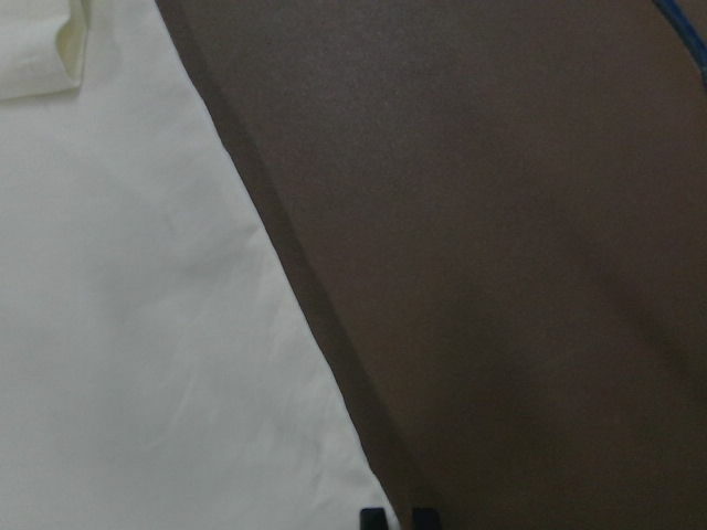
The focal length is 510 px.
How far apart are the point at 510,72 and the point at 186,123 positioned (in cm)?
12.6

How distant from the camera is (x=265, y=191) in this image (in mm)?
192

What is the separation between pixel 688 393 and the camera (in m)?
0.162

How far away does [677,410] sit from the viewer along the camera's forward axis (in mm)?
161

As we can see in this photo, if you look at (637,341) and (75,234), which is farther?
(75,234)

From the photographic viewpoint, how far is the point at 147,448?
0.173m

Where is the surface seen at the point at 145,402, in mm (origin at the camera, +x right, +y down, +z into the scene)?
(-72, 48, 176)

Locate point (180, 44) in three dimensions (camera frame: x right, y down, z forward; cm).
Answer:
(-7.1, -9.0, 20.9)

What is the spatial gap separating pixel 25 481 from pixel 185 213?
107 mm

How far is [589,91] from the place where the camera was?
0.188 metres

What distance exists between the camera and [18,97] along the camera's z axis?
0.208 metres

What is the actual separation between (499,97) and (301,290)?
103 mm

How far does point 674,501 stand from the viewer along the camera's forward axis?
156 millimetres

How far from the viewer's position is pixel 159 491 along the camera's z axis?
16.9cm

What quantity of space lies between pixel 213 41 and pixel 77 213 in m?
0.087

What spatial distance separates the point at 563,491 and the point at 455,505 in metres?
0.034

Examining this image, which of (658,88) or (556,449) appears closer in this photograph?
(556,449)

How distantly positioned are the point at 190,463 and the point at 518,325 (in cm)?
11.9

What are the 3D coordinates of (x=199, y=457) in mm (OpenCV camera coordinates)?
(-52, 65, 170)

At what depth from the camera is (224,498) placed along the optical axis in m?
0.166

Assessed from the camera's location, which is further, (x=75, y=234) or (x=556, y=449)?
(x=75, y=234)
